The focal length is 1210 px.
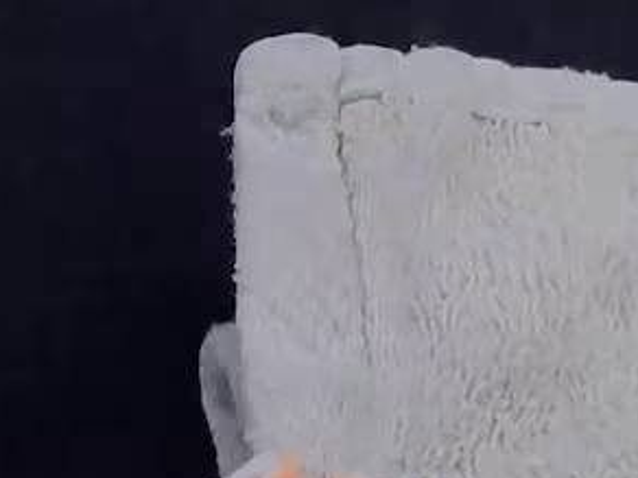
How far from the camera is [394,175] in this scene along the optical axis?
0.152 m

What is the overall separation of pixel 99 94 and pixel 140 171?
1.5 centimetres

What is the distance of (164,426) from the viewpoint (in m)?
0.169

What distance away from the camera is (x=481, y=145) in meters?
0.156

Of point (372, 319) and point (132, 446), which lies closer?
point (372, 319)

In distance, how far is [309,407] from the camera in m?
0.137

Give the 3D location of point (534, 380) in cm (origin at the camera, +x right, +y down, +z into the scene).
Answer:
(2.6, 1.7, 14.2)

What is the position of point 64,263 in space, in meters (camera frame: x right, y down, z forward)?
(-0.038, 0.003, 0.176)

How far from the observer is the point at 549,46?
201 millimetres

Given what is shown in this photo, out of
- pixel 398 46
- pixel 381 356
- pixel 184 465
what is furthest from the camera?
pixel 398 46

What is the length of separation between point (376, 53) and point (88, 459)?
0.071 metres

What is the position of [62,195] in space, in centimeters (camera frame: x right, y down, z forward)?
(-3.9, -0.7, 18.0)

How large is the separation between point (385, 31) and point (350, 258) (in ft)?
0.211

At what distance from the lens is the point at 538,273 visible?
0.486 feet

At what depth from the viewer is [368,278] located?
14.5 centimetres

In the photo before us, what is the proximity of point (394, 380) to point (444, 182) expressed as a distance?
28 mm

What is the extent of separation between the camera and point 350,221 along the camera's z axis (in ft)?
0.487

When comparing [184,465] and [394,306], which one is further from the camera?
[184,465]

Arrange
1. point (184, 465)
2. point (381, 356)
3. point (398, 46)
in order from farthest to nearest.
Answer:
point (398, 46), point (184, 465), point (381, 356)

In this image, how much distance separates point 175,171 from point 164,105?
0.012 metres

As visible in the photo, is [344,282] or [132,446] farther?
[132,446]

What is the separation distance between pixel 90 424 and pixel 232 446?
2.3 centimetres

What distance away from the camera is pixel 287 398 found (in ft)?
0.450
